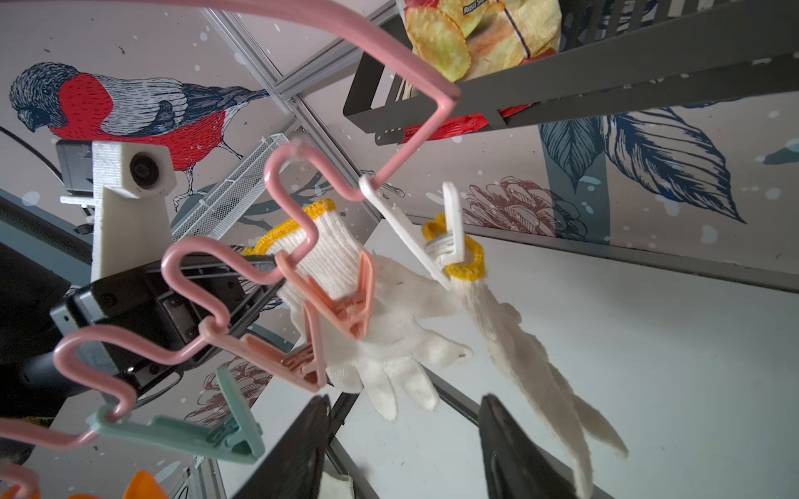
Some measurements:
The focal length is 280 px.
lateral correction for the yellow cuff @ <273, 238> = left
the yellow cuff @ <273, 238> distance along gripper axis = 3.5 in
